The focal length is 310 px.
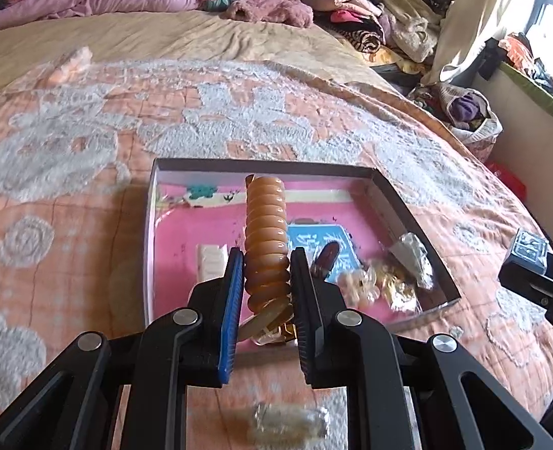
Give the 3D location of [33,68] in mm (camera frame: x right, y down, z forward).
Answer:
(-555, -334, 481)

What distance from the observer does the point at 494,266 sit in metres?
0.386

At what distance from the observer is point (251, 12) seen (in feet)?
3.720

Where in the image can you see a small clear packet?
(289, 421)

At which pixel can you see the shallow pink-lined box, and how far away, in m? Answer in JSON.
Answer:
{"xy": [160, 216], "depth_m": 0.320}

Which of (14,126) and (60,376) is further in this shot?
(14,126)

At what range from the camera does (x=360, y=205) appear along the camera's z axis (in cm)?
41.7

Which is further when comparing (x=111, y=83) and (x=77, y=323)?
(x=111, y=83)

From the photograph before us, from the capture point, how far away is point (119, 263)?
267 millimetres

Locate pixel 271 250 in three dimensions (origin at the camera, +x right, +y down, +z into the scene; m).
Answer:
(-0.002, 0.010, 0.119)

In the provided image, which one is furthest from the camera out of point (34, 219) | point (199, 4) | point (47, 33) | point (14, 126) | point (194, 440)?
point (199, 4)

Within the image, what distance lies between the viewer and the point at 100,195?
31.0cm

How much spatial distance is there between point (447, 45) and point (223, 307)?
6.297 feet

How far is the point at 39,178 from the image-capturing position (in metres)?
0.302

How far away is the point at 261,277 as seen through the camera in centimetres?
11.4

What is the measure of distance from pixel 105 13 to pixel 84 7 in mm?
107

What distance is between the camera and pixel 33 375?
168 mm

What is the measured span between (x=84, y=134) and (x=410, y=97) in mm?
1637

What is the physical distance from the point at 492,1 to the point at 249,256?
1974 mm
